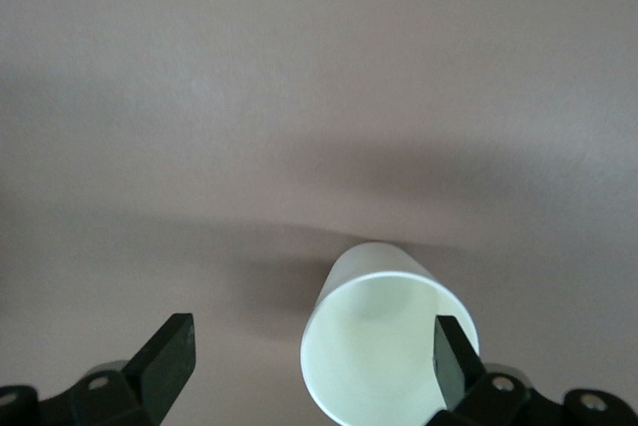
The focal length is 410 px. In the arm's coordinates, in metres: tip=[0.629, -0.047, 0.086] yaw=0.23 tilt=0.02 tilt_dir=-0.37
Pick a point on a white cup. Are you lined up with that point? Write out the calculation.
White cup: pixel (389, 378)
Where the gripper would land: (315, 325)
Gap right in the picture ≈ 0.036 m
Gap up in the picture ≈ -0.041 m
Picture right, in the arm's axes = (cos(yaw), sin(yaw)) = (cos(0.23), sin(0.23)) = (0.974, 0.228)
Picture up, in the arm's axes = (-sin(yaw), cos(yaw)) = (-0.228, 0.974)
Move = gap right × picture right + gap up × picture up = 0.036 × (0.974, 0.228) + (-0.041) × (-0.228, 0.974) = (0.044, -0.032) m
New position = tip + move = (0.629, -0.047) + (0.044, -0.032) = (0.673, -0.079) m
Length of the move = √(0.044² + (-0.032)²) = 0.054 m
Lined up (within 0.02 m)? 0.054 ≥ 0.02, so no
